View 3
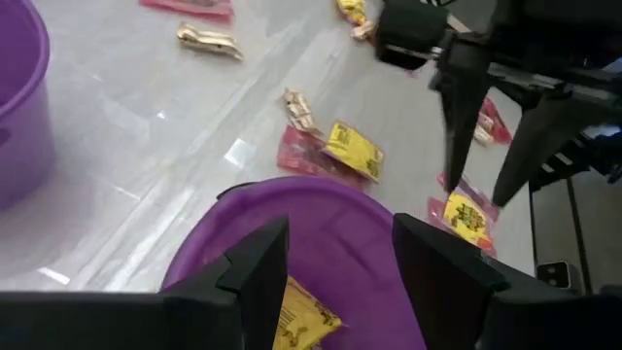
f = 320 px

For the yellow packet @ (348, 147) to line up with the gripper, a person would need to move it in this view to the left.
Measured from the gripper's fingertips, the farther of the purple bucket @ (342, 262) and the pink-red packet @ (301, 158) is the pink-red packet.
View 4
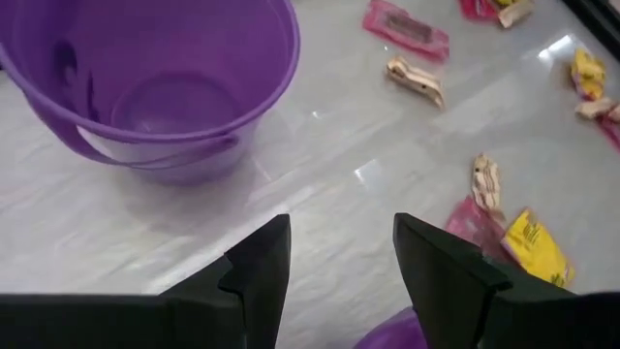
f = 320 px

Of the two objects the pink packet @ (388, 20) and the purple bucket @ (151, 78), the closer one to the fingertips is the purple bucket.
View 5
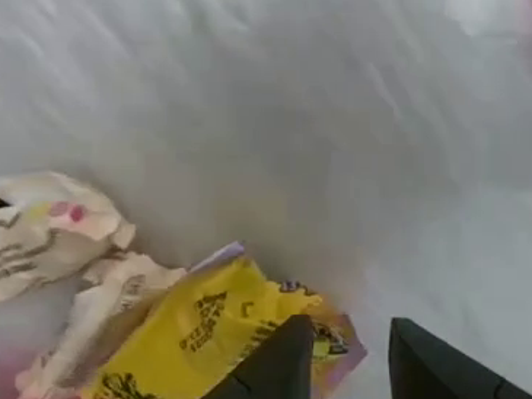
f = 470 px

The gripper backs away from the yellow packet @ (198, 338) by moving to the right.
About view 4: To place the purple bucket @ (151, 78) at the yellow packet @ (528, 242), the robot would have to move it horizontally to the right in the image.
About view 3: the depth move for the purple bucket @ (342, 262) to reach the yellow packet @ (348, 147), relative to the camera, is farther
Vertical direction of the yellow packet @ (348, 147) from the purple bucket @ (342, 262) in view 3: up
